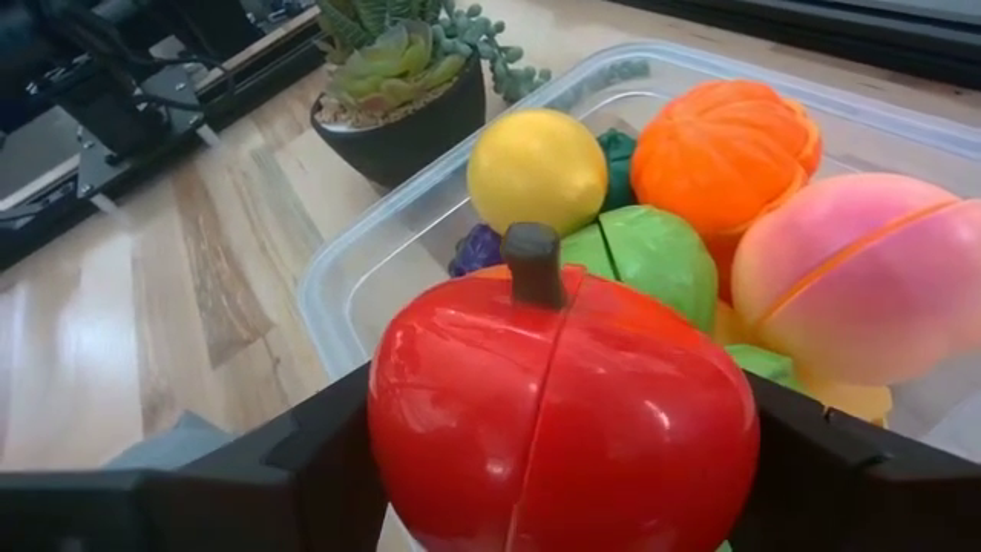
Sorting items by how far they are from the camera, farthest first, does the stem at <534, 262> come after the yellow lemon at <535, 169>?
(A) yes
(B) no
(A)
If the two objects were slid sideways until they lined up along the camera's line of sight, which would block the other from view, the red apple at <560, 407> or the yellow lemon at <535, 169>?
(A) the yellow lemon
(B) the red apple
(B)
